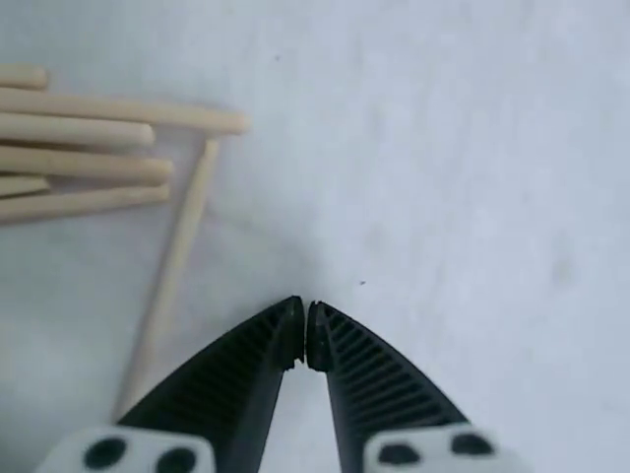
- closest to lens, point [141, 221] or point [613, 452]: Point [141, 221]
- distance camera to point [519, 103]: 6 inches
- larger camera distance point [185, 454] or point [65, 129]: Point [65, 129]
- lens-to-point [225, 110] distance: 5 inches
